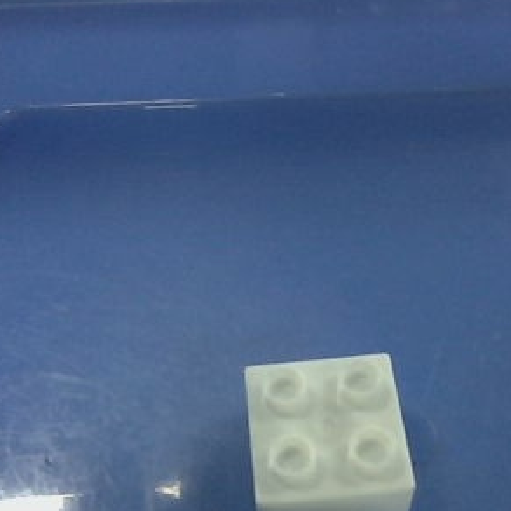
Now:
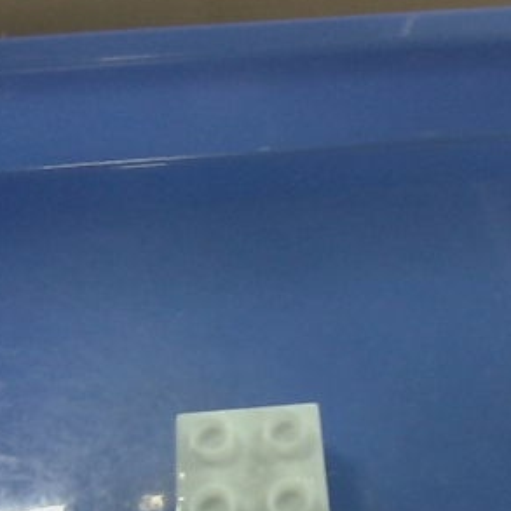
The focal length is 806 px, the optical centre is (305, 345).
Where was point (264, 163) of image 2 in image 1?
[321, 107]
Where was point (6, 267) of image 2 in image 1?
[65, 199]
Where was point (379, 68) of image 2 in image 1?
[442, 14]
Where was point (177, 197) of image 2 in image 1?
[234, 137]
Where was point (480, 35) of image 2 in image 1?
out of view
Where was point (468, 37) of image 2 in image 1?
out of view
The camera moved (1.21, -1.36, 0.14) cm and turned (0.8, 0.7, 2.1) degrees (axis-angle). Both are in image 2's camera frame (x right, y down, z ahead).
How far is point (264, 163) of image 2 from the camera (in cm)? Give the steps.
Same point in image 1: (321, 107)
Lens distortion: small
Corrected for the turn = (321, 107) rotated by (-0.8, -0.7, -2.1) degrees = (303, 119)
Shift in y = 119 - 163 = -44 px
Pixels from centre = 119 - 345 = -226 px
Depth = (focal length · move down - pixels from centre · move ahead) / shift = (806 · (-1.36) - (-226) · 0.14) / (-44) = (-1096.16 - (-31.64)) / (-44) = -1064.52 / (-44) = 24.2 cm
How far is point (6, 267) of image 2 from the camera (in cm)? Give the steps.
Same point in image 1: (65, 199)
Lens distortion: small
Corrected for the turn = (65, 199) rotated by (-0.8, -0.7, -2.1) degrees = (50, 219)
Shift in y = 219 - 267 = -48 px
Pixels from centre = 219 - 345 = -126 px
Depth = (focal length · move down - pixels from centre · move ahead) / shift = (806 · (-1.36) - (-126) · 0.14) / (-48) = (-1096.16 - (-17.64)) / (-48) = -1078.52 / (-48) = 22.5 cm
